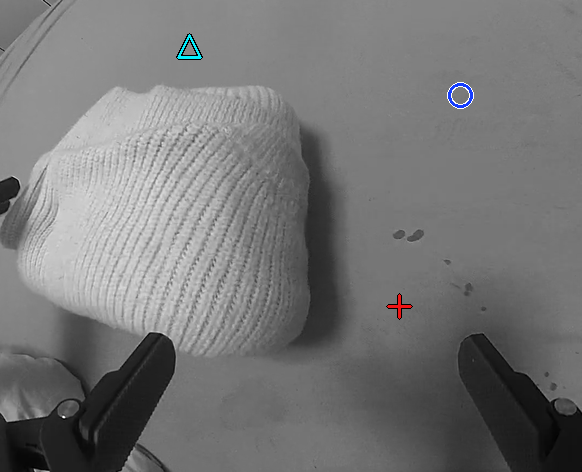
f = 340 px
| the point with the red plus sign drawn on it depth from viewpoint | 25.0 cm. |
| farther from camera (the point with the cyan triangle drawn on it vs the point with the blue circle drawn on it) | The point with the cyan triangle drawn on it. |
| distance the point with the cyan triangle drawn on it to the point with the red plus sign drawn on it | 39.9 cm. |
